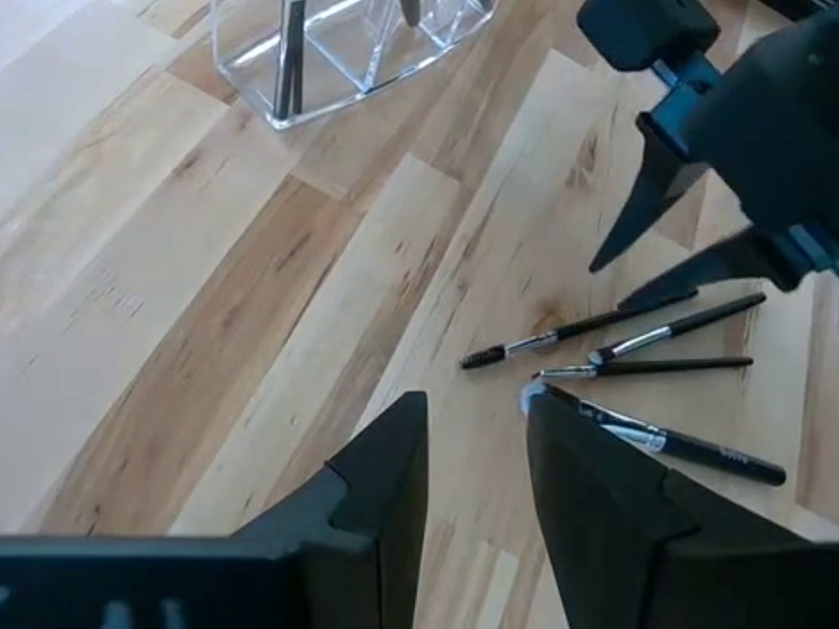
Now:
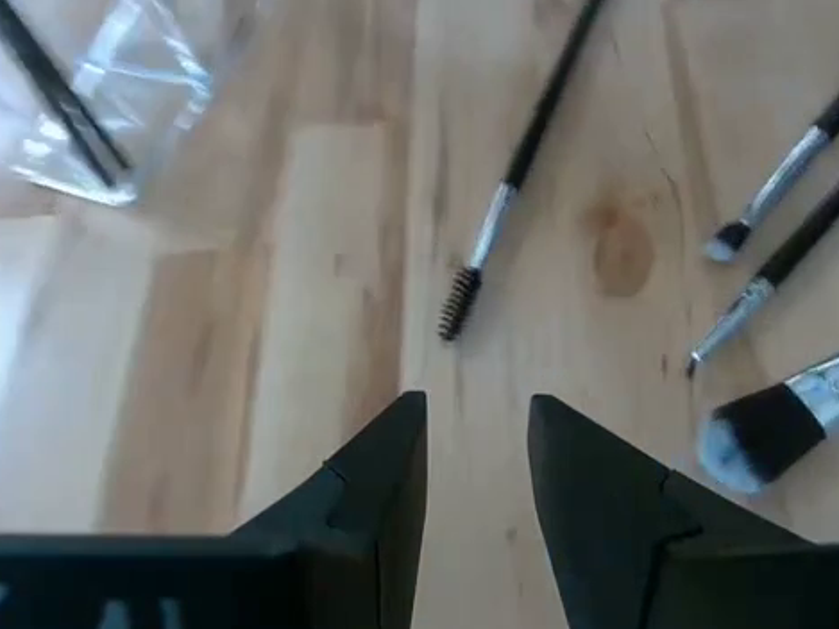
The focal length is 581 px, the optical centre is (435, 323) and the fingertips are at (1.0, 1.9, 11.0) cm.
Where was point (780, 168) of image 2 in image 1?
[641, 336]
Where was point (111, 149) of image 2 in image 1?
[299, 92]
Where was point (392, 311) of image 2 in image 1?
[415, 296]
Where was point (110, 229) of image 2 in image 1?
[264, 137]
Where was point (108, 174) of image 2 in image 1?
[287, 108]
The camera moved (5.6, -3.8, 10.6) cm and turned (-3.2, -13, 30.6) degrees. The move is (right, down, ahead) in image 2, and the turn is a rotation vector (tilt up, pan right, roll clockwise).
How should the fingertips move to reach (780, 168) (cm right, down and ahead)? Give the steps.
In image 1: (641, 336)
Lens distortion: small
With the camera's turn undone = (641, 336) rotated by (3.2, 13, -30.6) degrees = (766, 148)
Disparity in y = 148 - 168 = -20 px
Pixels from centre = 148 - 323 = -175 px
Depth = (focal length × move down - pixels from centre × move ahead) / disparity = (581 × (-3.8) - (-175) × 10.6) / (-20) = (-2207.8 - (-1855)) / (-20) = -352.8 / (-20) = 17.6 cm
Right of the camera = (x - centre x) × depth / focal length = (780 - 435) × 17.6 / 581 = 10.5 cm
Down from the camera = (y - centre y) × depth / focal length = (168 - 323) × 17.6 / 581 = -4.7 cm
Offset = (right, down, depth) - fingertips = (10.5, -4.7, 17.6) - (1.0, 1.9, 11.0) = (9.5, -6.6, 6.6) cm
Would closing now pinch that exact spot? no
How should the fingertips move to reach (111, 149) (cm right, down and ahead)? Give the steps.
In image 1: (299, 92)
Lens distortion: small
With the camera's turn undone = (299, 92) rotated by (3.2, 13, -30.6) degrees = (323, 133)
Disparity in x = 323 - 111 = 212 px
Pixels from centre = 323 - 435 = -112 px
Depth = (focal length × move right - pixels from centre × move ahead) / disparity = (581 × 5.6 - (-112) × 10.6) / 212 = (3253.6 - (-1187.2)) / 212 = 4440.8 / 212 = 20.9 cm
Right of the camera ≈ -11.8 cm
Down from the camera ≈ -6.3 cm
Offset = (right, down, depth) - fingertips = (-11.8, -6.3, 20.9) - (1.0, 1.9, 11.0) = (-12.8, -8.2, 9.9) cm
Would closing now pinch that exact spot? no
